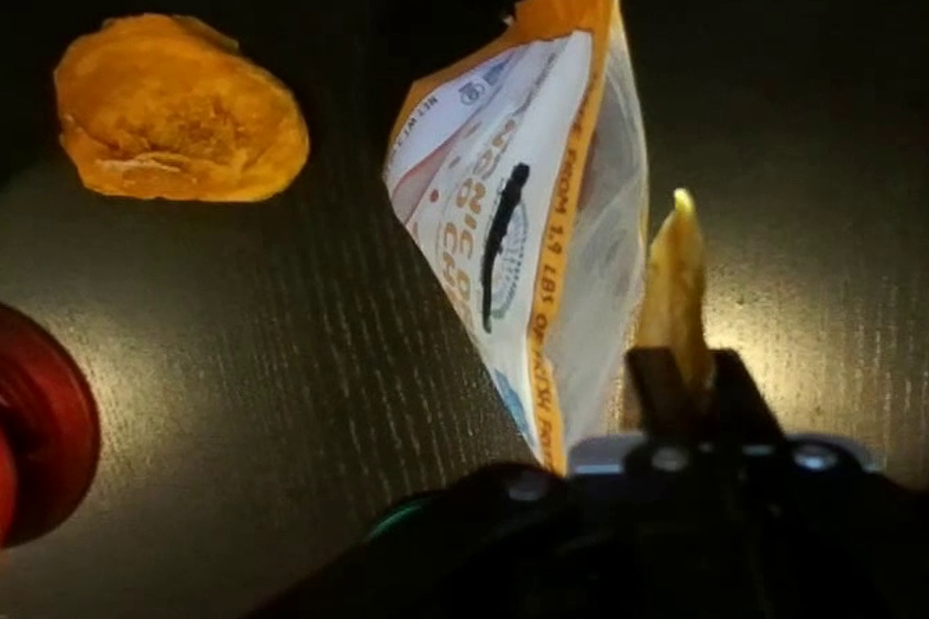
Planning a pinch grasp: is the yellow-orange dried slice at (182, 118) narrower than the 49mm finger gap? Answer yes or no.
No

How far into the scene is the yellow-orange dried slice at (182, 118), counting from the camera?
40cm

